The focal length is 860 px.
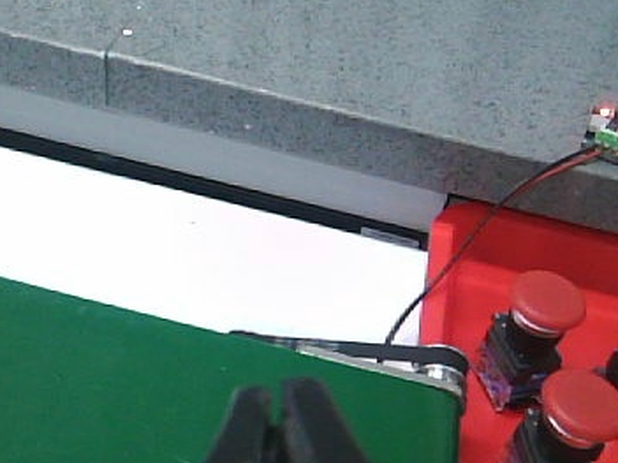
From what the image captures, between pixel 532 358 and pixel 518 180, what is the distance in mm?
109

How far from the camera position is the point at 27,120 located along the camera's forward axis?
566 millimetres

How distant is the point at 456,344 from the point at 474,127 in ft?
0.413

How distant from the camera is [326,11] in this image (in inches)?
22.95

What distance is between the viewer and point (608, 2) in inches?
25.94

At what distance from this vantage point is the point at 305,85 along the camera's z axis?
1.681 ft

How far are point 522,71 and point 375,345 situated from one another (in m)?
0.240

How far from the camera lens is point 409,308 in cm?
48.5

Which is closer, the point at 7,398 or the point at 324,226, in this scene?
the point at 7,398

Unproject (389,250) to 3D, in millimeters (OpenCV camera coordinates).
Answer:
(52, 12, 561)

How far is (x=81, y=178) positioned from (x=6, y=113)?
0.067 m

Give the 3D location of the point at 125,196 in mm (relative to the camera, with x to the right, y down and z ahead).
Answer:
(-119, -23, 559)

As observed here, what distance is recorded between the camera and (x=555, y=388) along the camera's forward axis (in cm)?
39.6

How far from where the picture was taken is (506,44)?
586mm

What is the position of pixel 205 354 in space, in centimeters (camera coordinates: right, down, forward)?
(-4.6, 5.5, 38.6)

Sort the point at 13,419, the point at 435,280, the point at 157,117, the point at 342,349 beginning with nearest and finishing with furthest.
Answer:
1. the point at 13,419
2. the point at 342,349
3. the point at 435,280
4. the point at 157,117

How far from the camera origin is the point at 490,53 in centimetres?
57.5

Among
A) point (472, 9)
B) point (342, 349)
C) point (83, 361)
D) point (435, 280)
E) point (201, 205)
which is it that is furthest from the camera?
point (472, 9)

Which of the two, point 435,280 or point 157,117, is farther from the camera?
point 157,117

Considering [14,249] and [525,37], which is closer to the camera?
[14,249]

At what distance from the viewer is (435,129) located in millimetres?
500

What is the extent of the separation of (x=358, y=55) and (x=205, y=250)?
156 millimetres

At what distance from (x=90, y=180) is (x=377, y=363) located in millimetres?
258
